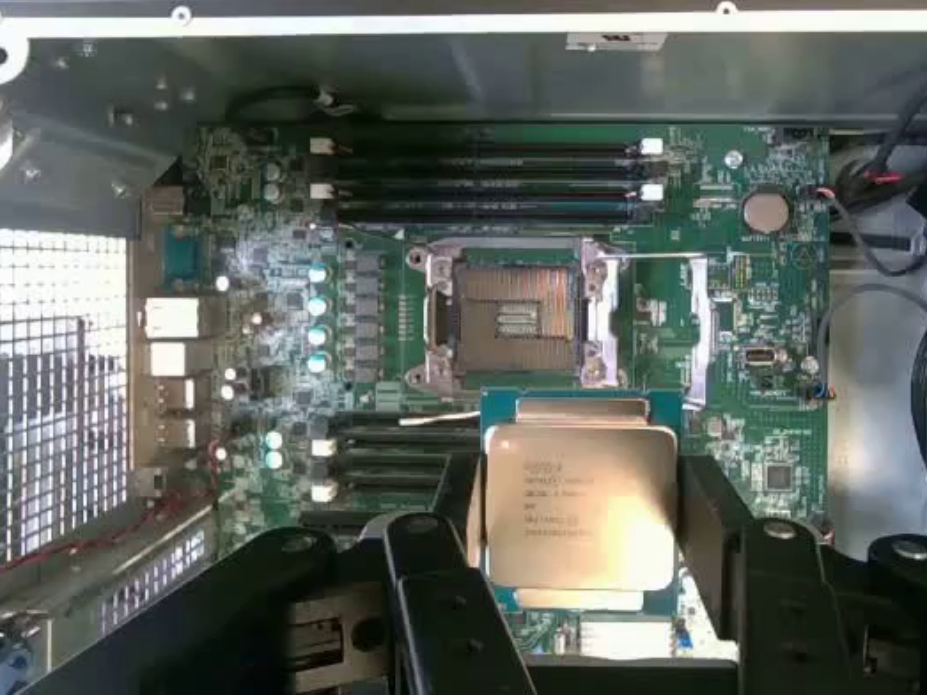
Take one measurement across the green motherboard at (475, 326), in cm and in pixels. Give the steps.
Actual size ≈ 28.4 cm
Edges: (213, 338), (822, 311)
Size in pixels = √((822 - 213)² + (338 - 311)²) = 610 px
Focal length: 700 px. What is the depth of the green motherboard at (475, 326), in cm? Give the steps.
Distance = focal length · actual size / size in pixels = 700 · 28.4 / 610 = 32.6 cm
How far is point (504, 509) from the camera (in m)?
0.140
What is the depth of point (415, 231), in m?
0.325
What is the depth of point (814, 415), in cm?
31.9
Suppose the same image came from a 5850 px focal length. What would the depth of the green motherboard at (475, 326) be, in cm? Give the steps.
Distance = focal length · actual size / size in pixels = 5850 · 28.4 / 610 = 272.4 cm
